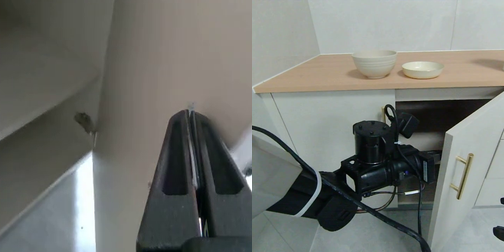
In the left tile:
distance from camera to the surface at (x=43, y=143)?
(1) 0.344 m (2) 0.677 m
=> (2) 0.677 m
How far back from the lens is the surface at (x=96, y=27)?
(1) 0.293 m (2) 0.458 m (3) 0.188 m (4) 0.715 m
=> (2) 0.458 m
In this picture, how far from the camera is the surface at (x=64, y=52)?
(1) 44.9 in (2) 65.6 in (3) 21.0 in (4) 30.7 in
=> (3) 21.0 in
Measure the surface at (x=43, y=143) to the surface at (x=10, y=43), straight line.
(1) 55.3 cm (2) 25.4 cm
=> (2) 25.4 cm
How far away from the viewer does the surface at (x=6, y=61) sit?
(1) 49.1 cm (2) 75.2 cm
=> (1) 49.1 cm
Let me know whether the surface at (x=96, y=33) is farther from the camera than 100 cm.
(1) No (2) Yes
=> (1) No
